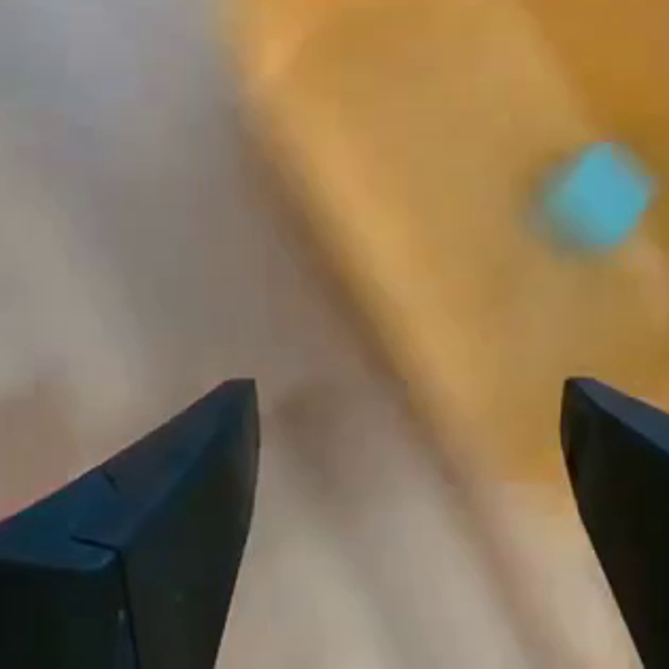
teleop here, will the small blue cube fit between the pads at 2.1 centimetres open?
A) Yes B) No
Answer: B)
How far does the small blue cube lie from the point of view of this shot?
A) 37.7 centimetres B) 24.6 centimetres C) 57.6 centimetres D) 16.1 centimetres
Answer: B)
